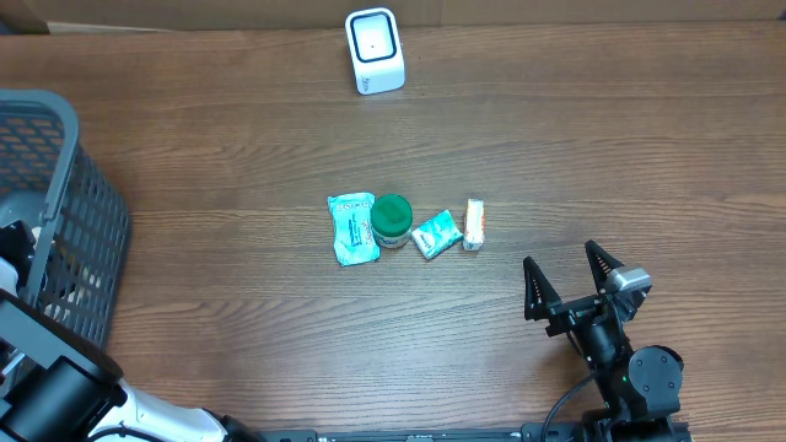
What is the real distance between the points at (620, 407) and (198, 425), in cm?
49.1
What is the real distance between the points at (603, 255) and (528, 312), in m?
0.126
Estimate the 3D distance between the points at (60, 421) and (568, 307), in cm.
53.3
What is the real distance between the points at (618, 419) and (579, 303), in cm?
13.6
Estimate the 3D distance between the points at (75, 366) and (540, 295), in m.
0.498
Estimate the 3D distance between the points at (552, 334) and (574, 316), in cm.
5.2
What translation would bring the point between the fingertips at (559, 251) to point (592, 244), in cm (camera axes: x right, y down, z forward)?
4.6, -0.8, 0.5
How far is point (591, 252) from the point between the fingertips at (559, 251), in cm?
4.8
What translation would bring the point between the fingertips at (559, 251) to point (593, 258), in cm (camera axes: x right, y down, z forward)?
5.0, 1.1, 1.0
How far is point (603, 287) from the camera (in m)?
0.755
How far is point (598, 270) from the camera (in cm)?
75.7
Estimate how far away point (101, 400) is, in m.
0.485
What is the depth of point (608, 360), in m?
0.666
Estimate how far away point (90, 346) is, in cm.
50.3
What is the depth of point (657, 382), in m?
0.585
